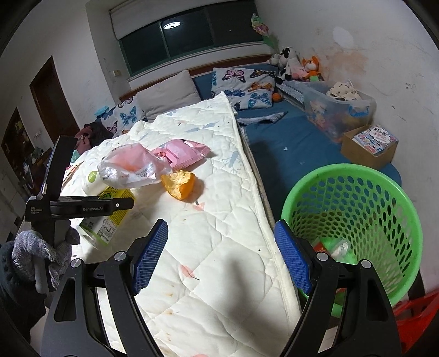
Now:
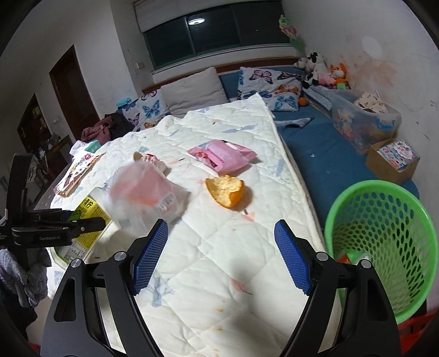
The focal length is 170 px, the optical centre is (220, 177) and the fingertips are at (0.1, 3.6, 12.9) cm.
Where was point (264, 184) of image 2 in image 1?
[216, 176]
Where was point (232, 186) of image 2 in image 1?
[185, 180]
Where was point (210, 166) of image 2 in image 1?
[168, 163]
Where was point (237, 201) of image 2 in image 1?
[188, 193]
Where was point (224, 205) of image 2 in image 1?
[177, 197]
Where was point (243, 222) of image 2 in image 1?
[193, 212]
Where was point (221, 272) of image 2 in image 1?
[172, 258]
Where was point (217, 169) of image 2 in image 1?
[172, 165]
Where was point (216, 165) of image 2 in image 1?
[171, 162]
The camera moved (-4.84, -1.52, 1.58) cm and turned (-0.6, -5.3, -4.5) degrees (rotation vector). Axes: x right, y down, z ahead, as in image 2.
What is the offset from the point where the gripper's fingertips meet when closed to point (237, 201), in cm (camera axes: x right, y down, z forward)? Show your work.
Match in image 1: (188, 193)
Lens distortion: small
Without the rotation = (188, 193) rotated by (0.6, 5.3, 4.5) degrees = (203, 189)
Disparity in x = 203 - 237 = -34 px
Pixels from centre = 203 - 220 = -17 px
Depth = (focal length * move right - pixels from centre * move ahead) / disparity = (170 * (-4.84) - (-17) * 1.58) / (-34) = (-822.8 - (-26.86)) / (-34) = -795.94 / (-34) = 23.4 cm
Right of the camera = (x - centre x) * depth / focal length = (237 - 220) * 23.4 / 170 = 2.3 cm
Down from the camera = (y - centre y) * depth / focal length = (201 - 177) * 23.4 / 170 = 3.3 cm
Offset = (right, down, depth) - fingertips = (2.3, 3.3, 23.4) - (0.1, 3.6, 12.9) = (2.2, -0.3, 10.5) cm
Between the fingers? no
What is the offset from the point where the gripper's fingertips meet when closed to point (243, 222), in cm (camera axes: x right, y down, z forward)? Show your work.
Match in image 1: (193, 212)
Lens distortion: small
Without the rotation = (193, 212) rotated by (0.6, 5.3, 4.5) degrees = (206, 208)
Disparity in x = 206 - 243 = -37 px
Pixels from centre = 206 - 220 = -14 px
Depth = (focal length * move right - pixels from centre * move ahead) / disparity = (170 * (-4.84) - (-14) * 1.58) / (-37) = (-822.8 - (-22.12)) / (-37) = -800.68 / (-37) = 21.6 cm
Right of the camera ~ 2.9 cm
Down from the camera ~ 5.9 cm
Offset = (right, down, depth) - fingertips = (2.9, 5.9, 21.6) - (0.1, 3.6, 12.9) = (2.8, 2.3, 8.7) cm
Between the fingers? no
